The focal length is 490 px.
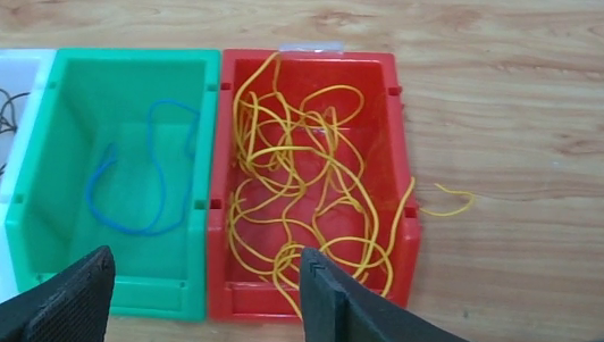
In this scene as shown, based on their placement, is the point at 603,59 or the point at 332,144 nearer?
the point at 332,144

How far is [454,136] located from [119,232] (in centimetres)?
27.6

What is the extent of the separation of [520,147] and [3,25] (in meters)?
0.48

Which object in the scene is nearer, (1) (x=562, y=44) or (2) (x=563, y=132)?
(2) (x=563, y=132)

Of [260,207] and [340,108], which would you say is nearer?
[260,207]

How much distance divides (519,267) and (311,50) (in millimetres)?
211

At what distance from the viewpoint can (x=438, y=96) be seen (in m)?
0.44

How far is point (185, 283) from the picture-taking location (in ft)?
0.95

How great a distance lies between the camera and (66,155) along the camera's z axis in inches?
12.99

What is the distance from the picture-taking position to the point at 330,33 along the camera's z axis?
46.9 centimetres

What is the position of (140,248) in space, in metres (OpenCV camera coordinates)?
(-0.119, 0.057, 0.344)

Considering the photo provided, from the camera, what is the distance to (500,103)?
43.9 cm

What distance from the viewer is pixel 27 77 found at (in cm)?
33.9

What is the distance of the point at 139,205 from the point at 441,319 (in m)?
0.23

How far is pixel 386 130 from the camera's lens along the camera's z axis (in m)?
0.33

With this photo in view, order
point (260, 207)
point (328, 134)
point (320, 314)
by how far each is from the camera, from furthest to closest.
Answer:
1. point (328, 134)
2. point (260, 207)
3. point (320, 314)

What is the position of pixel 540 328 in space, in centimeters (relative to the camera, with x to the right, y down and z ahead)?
(15.6, 10.5, 34.4)

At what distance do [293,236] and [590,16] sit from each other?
0.36 meters

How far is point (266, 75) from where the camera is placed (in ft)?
1.15

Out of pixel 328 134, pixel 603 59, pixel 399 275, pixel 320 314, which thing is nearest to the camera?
pixel 320 314

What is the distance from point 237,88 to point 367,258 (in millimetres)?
147

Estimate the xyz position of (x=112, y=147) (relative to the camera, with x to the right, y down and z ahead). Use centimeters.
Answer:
(-15.6, -2.0, 38.6)

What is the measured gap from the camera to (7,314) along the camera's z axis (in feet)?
0.27
